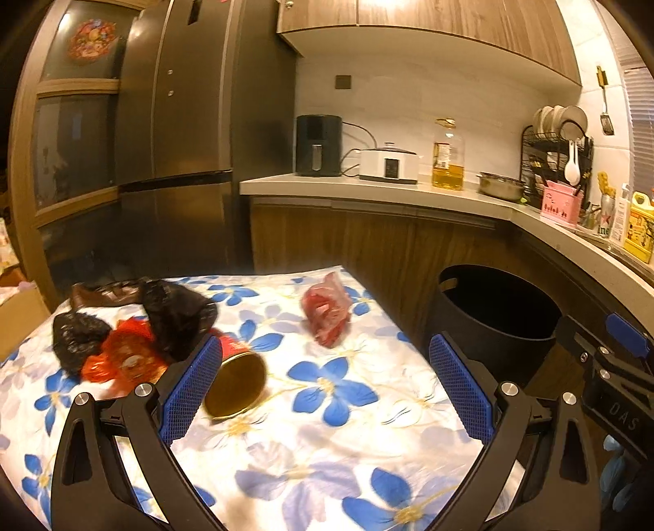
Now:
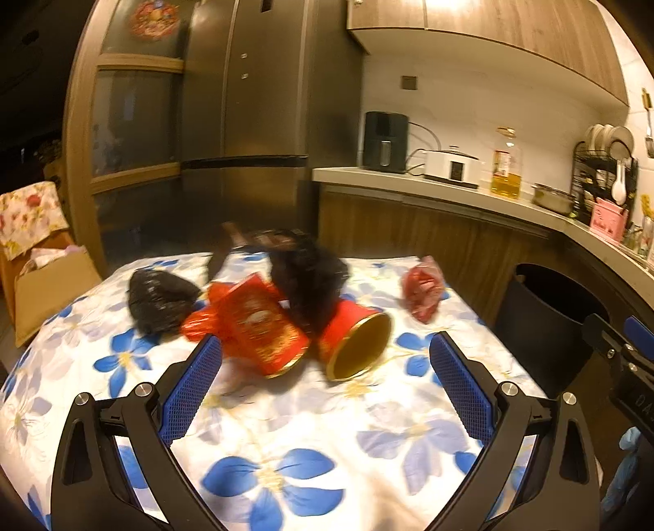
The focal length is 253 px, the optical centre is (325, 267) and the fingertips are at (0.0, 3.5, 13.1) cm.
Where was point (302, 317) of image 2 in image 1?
[172, 359]
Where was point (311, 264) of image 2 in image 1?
[167, 309]
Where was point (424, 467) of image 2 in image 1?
[306, 510]
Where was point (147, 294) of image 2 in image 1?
[63, 338]
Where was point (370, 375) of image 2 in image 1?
[253, 413]
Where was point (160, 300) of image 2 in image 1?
[73, 343]
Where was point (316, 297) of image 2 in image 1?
[186, 338]
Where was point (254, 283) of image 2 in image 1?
[126, 328]
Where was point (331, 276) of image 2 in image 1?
[191, 317]
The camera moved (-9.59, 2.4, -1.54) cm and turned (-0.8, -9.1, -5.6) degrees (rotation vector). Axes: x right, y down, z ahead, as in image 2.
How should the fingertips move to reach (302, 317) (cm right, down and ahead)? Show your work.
In image 1: (172, 359)
Lens distortion: too large to triangulate
Estimated depth ≈ 23.7 cm
Right of the camera = (x − centre x) × depth / focal length = (302 − 325) × 23.7 / 253 = -2.2 cm
Down from the camera = (y − centre y) × depth / focal length = (317 − 267) × 23.7 / 253 = 4.7 cm
From the fingertips = (right, down, depth) − fingertips = (-2.2, 4.7, 23.7) − (0.0, 3.5, 13.1) = (-2.2, 1.2, 10.6) cm
Between the fingers? no
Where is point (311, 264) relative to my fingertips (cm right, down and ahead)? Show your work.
In image 1: (167, 309)
Lens distortion: too large to triangulate
Estimated depth ≈ 21.8 cm
Right of the camera = (x − centre x) × depth / focal length = (311 − 325) × 21.8 / 253 = -1.2 cm
Down from the camera = (y − centre y) × depth / focal length = (264 − 267) × 21.8 / 253 = -0.3 cm
From the fingertips = (right, down, depth) − fingertips = (-1.2, -0.3, 21.8) − (0.0, 3.5, 13.1) = (-1.2, -3.8, 8.7) cm
Between the fingers? no
